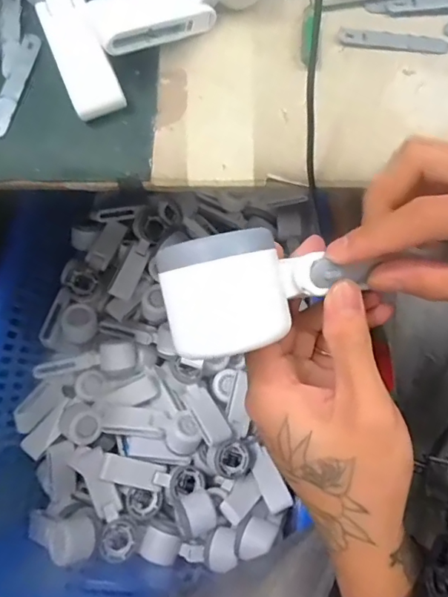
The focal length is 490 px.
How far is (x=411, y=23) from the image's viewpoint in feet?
1.263

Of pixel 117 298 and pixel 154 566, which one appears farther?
pixel 117 298

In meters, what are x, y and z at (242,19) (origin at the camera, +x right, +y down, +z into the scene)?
(0.015, -0.239, 0.396)

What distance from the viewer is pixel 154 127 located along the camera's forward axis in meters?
0.392

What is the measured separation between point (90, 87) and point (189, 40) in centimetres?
9.3

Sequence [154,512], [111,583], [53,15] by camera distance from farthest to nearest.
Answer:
1. [154,512]
2. [111,583]
3. [53,15]

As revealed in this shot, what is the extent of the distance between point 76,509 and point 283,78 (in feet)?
2.435

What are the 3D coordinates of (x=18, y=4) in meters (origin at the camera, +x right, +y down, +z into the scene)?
(-0.175, -0.252, 0.407)

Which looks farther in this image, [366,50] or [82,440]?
[82,440]

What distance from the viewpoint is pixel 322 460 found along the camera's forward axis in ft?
0.797

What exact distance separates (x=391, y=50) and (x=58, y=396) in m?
0.753

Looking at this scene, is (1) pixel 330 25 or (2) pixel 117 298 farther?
(2) pixel 117 298

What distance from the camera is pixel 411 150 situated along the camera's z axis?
232 millimetres

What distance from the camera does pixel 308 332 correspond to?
29.5 centimetres

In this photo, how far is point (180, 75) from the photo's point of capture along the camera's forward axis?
396 mm

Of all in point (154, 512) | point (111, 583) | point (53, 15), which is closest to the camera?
point (53, 15)

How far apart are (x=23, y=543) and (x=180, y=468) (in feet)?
0.811

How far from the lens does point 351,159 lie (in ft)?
1.233

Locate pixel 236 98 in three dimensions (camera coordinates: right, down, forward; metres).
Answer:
(0.010, -0.167, 0.392)

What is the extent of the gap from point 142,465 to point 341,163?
0.603 meters

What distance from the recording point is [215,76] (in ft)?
1.297

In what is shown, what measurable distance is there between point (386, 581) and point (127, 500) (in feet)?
2.052

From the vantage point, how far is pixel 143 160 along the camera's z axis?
389 mm
